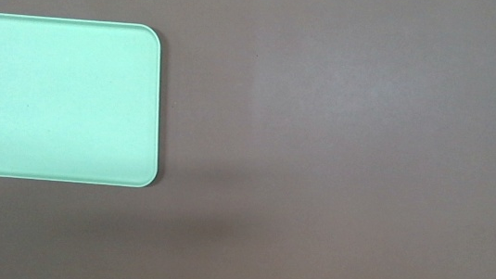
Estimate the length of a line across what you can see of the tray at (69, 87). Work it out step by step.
Real size ~ 26.6 cm
Edge pixels: (60, 180), (73, 20)
Size in pixels = sqrt((73 - 60)**2 + (180 - 20)**2) = 161 px
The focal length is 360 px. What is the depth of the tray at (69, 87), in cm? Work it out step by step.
Distance = focal length * real size / size in pixels = 360 * 26.6 / 161 = 59.5 cm
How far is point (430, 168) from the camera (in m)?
0.605
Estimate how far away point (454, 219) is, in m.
0.619
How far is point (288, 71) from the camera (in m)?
0.584
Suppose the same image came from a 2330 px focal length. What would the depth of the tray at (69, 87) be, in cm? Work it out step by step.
Distance = focal length * real size / size in pixels = 2330 * 26.6 / 161 = 385.0 cm
